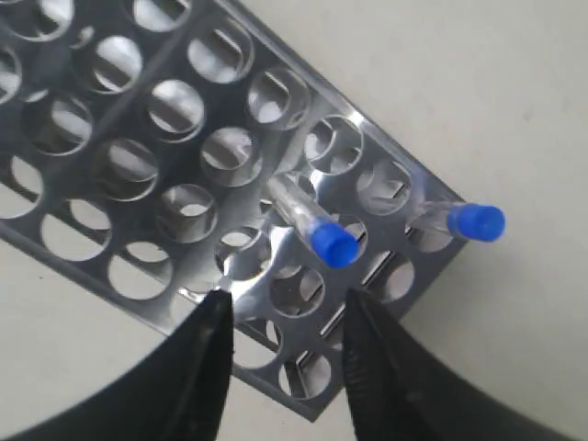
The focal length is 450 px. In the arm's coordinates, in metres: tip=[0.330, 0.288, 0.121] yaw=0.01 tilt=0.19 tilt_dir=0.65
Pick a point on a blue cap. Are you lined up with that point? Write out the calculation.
Blue cap: at (333, 243)
Where the gripper would land: (268, 254)
Gap right in the picture ~ 0.015 m
Gap up in the picture ~ 0.015 m
Picture right, in the arm's axes = (cos(yaw), sin(yaw)) = (cos(0.01), sin(0.01)) = (1.000, 0.010)
Picture up, in the arm's axes = (-sin(yaw), cos(yaw)) = (-0.010, 1.000)
Move = gap right * picture right + gap up * picture up = 0.015 * (1.000, 0.010) + 0.015 * (-0.010, 1.000) = (0.015, 0.015) m
Target = tip + move = (0.330, 0.288) + (0.015, 0.015) = (0.345, 0.303) m
Length of the move = sqrt(0.015**2 + 0.015**2) = 0.021 m
Lined up (within 0.02 m)? 0.021 >= 0.02, so no
